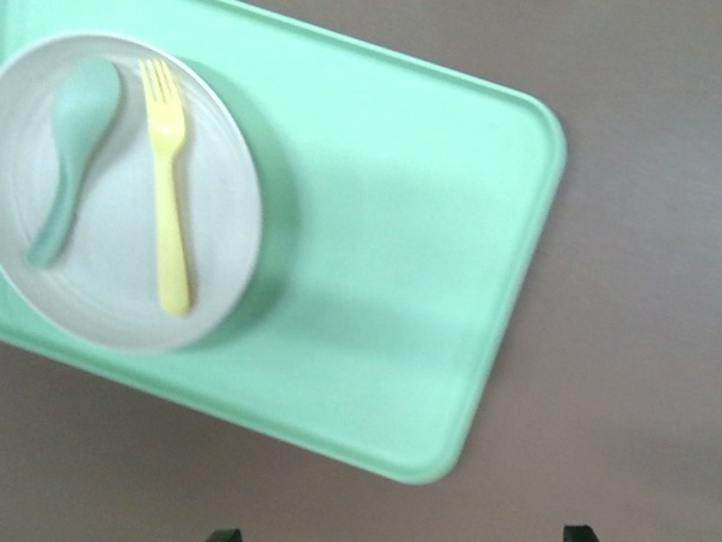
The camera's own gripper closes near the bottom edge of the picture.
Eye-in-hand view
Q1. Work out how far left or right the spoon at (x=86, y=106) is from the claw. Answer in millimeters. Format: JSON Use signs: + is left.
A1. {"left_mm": 203}

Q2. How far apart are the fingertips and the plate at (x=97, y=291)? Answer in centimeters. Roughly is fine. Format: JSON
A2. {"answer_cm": 33}

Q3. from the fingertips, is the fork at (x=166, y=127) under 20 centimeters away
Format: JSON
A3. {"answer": false}

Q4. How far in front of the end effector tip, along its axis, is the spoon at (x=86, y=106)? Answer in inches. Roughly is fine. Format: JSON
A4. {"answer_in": 7}

